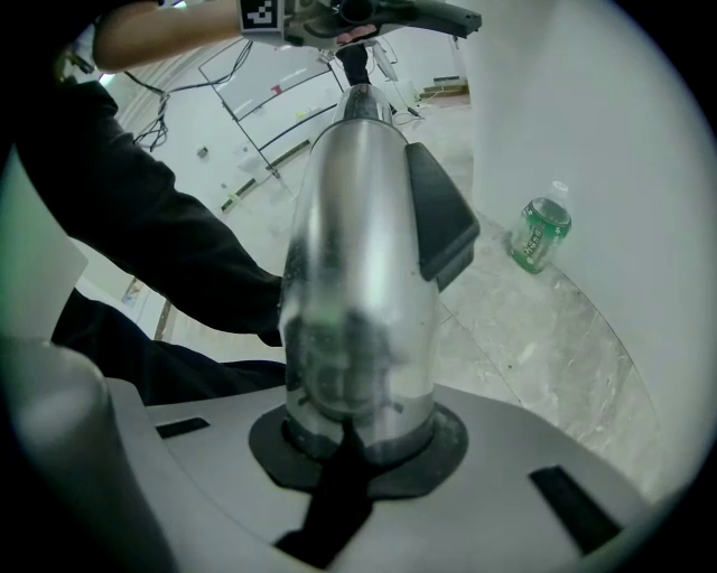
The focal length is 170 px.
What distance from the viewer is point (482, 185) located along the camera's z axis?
15.12 inches

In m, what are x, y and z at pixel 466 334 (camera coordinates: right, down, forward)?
(0.214, 0.098, 0.312)

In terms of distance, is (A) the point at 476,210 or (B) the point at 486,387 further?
(A) the point at 476,210

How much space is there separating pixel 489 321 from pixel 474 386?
135mm

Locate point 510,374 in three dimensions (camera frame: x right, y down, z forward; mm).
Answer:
(280, 168, 240)

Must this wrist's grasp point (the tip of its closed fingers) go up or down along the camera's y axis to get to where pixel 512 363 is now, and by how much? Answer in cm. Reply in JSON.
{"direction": "down", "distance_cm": 9.6}

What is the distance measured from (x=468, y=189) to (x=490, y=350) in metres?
0.546

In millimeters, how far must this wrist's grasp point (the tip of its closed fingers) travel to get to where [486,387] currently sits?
311

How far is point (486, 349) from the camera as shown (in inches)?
11.10

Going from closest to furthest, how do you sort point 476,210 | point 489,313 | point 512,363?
point 512,363 → point 489,313 → point 476,210

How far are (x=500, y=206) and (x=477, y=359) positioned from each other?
0.404 meters

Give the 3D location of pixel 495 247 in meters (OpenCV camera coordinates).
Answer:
(0.345, -0.101, 0.370)

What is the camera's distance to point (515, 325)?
0.276 metres

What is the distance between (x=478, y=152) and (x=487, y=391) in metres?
0.569

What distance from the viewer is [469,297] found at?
0.344 meters

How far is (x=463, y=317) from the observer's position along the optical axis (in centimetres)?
33.1

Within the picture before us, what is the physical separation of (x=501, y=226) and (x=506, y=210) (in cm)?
5.1

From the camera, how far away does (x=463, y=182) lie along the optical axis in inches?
21.13

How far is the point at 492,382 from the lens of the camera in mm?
249

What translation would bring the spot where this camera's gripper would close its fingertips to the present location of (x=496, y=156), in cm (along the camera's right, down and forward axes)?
(33.5, -37.4, 18.0)

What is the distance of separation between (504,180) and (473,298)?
1.030 ft

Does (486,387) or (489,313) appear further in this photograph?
(489,313)

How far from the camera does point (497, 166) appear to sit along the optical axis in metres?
0.302

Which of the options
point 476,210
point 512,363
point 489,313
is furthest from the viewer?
point 476,210

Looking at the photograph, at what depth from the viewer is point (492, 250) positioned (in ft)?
1.216
